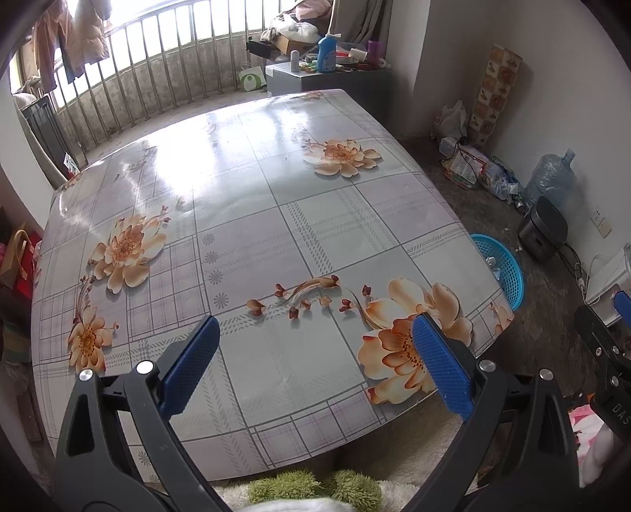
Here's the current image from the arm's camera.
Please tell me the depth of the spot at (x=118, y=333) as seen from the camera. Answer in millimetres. Approx. 169 mm
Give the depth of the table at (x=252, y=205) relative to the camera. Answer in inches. Approx. 10.5 in
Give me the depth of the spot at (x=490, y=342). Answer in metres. Approx. 0.181 m
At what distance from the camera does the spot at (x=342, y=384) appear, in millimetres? Approx. 163 mm
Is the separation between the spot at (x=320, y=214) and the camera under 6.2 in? No
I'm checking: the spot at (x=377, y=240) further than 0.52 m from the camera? No
